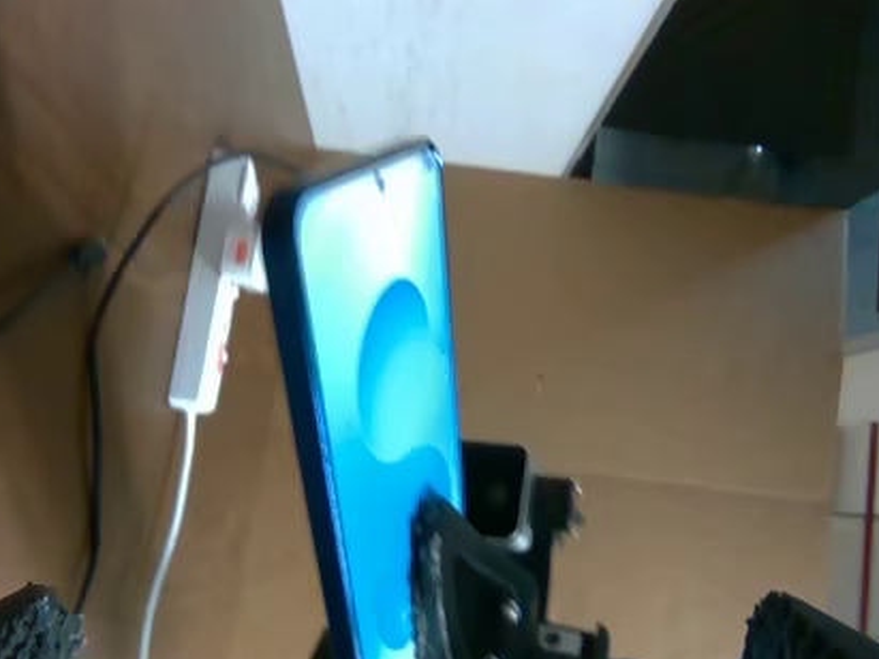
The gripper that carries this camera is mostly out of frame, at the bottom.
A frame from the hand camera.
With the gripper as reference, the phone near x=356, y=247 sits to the left.
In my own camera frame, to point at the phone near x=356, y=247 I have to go up.
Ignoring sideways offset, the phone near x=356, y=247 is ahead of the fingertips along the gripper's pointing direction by 2.8 inches.
